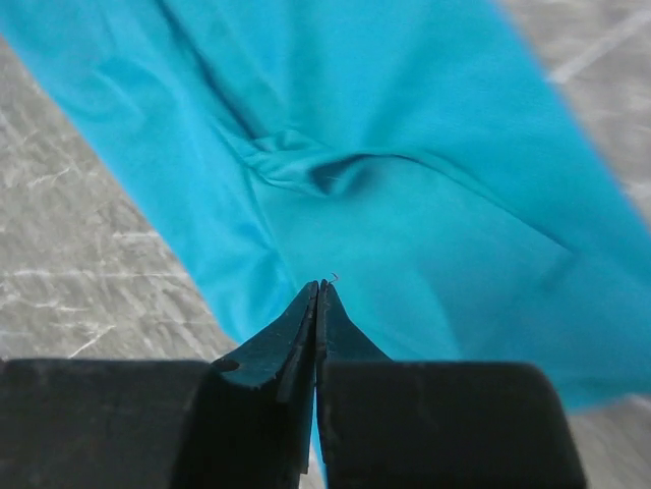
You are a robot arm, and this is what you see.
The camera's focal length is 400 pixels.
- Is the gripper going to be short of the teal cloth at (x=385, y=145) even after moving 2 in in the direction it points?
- Yes.
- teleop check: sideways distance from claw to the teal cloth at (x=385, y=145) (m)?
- Right by 0.031 m.
